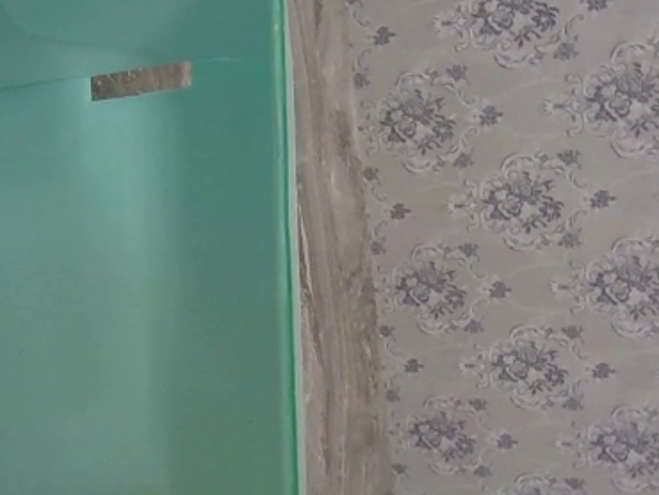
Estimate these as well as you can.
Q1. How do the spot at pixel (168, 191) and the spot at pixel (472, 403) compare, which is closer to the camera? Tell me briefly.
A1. Closer: the spot at pixel (168, 191)

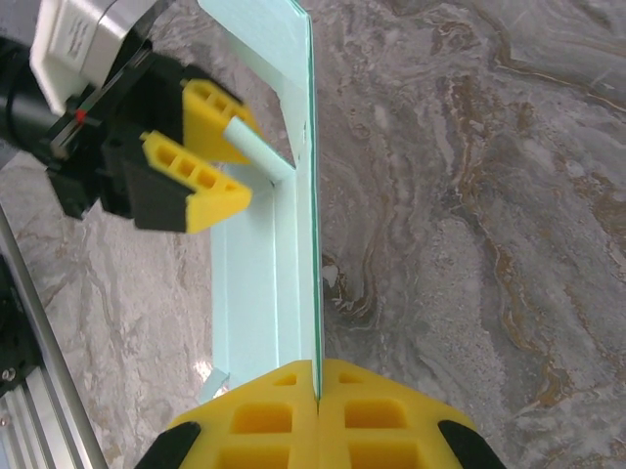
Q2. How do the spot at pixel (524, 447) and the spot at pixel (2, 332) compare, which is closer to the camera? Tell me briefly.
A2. Closer: the spot at pixel (524, 447)

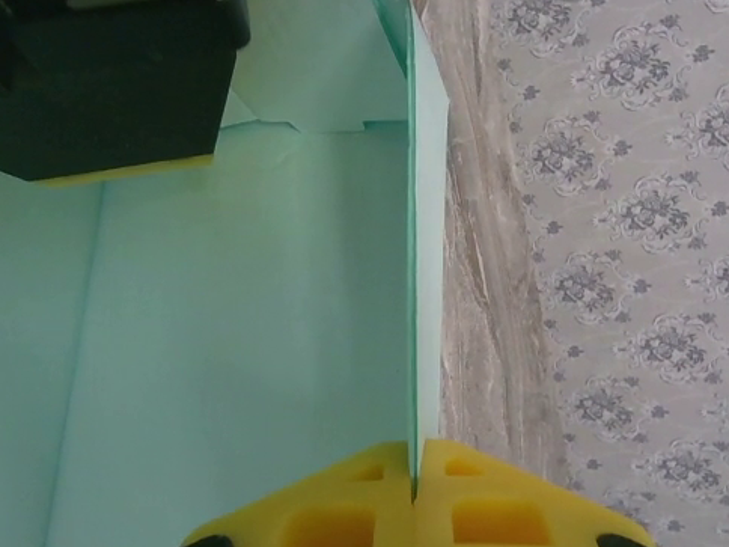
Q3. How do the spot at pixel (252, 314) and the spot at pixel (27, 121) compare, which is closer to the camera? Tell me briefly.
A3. Closer: the spot at pixel (27, 121)

